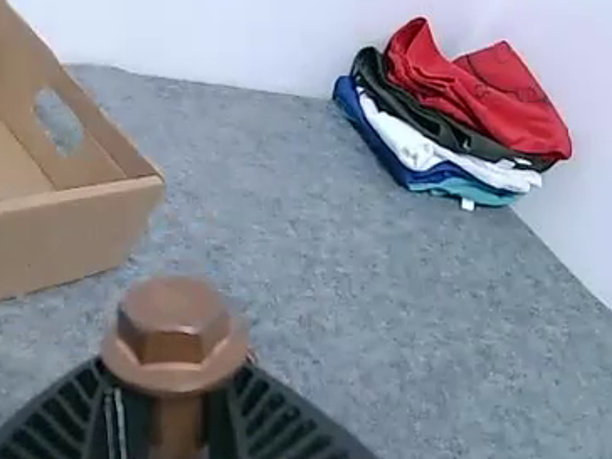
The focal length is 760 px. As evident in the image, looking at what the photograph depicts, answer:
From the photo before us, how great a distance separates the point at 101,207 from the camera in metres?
0.362

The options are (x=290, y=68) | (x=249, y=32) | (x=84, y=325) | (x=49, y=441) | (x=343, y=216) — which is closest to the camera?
(x=49, y=441)

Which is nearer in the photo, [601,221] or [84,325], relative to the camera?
[84,325]

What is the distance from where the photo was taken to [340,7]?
68.2 centimetres

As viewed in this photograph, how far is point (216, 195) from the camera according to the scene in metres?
0.530

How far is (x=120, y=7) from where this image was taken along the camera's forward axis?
56.0 centimetres

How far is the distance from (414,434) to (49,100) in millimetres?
321

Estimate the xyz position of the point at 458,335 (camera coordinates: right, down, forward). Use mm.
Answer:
(108, 76, 561)

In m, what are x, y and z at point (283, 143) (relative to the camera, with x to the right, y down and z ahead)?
(-0.019, -0.073, 0.644)

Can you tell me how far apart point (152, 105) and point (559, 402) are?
369 mm

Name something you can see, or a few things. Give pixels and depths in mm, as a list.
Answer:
- copper bolt [174,338]: 111 mm

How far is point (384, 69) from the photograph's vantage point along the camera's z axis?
2.396 ft

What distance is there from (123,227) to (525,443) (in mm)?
295

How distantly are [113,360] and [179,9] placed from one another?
51.9 centimetres

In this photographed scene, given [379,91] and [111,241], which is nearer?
[111,241]

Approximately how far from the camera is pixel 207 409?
0.113 meters

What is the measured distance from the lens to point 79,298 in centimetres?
39.0

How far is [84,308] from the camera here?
38.7cm
